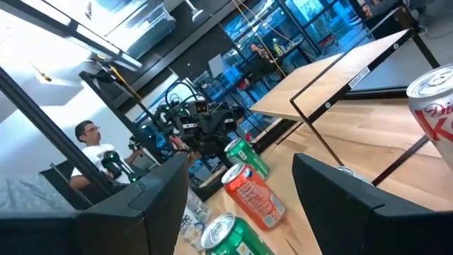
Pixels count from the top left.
Would a student be correct in claiming the camera is closer to the orange-red can located at (x=248, y=190) than to the silver can located at (x=429, y=91)? Return JSON.
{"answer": "no"}
Rotate the picture 270 degrees clockwise. Does the silver can located at (x=429, y=91) end up above or below the green can located at (x=230, y=238)? Return JSON.
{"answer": "above"}
If only the right half of the picture were blacked out, would the silver can located at (x=429, y=91) be mostly blacked out too? Return JSON.
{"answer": "yes"}
Suppose the image is mirrored top-to-bottom; is the silver can located at (x=429, y=91) then positioned higher in it than the orange-red can located at (x=248, y=190)? Return JSON.
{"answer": "no"}
